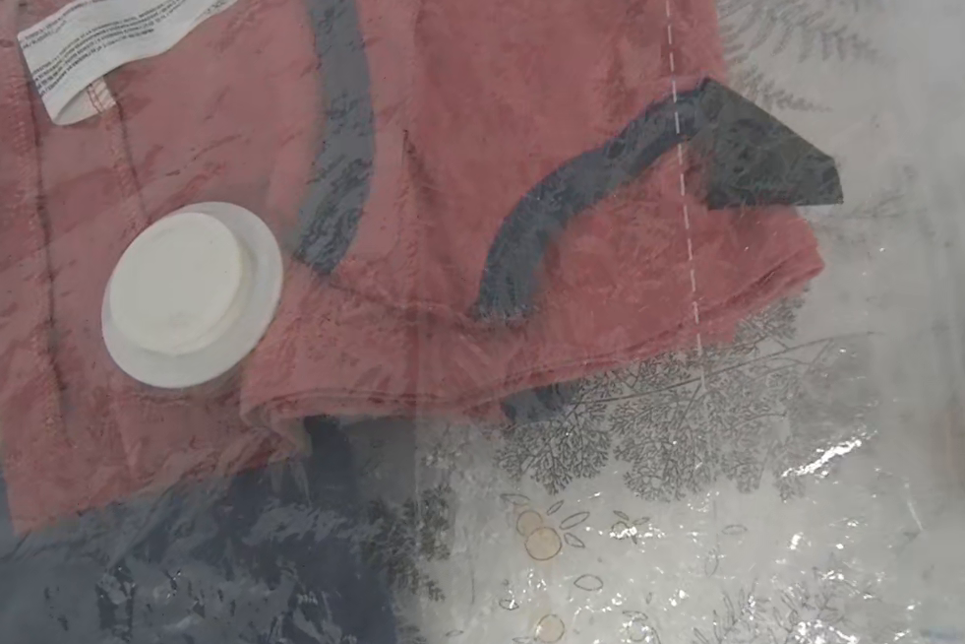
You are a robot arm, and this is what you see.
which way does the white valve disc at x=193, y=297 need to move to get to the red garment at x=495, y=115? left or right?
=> Right.
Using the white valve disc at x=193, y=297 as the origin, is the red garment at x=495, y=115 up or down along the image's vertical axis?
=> Up.
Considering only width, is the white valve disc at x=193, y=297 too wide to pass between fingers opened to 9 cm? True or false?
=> False.
